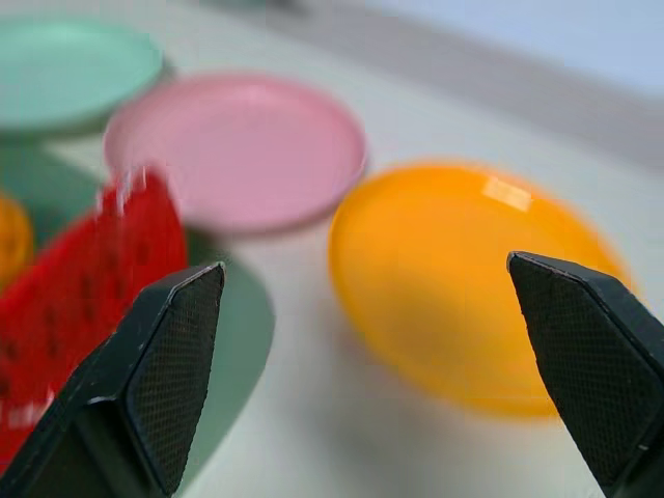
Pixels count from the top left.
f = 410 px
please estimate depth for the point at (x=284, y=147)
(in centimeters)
I'd estimate 34.9 cm.
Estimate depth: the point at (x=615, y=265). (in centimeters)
Looks like 27.9 cm.
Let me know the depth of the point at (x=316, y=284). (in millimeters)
It's roughly 258 mm from the lens.
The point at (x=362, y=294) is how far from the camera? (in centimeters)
Roughly 25.0 cm.
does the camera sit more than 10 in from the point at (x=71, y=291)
no
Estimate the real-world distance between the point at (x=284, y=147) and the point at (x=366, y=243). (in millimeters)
They're about 124 mm apart.
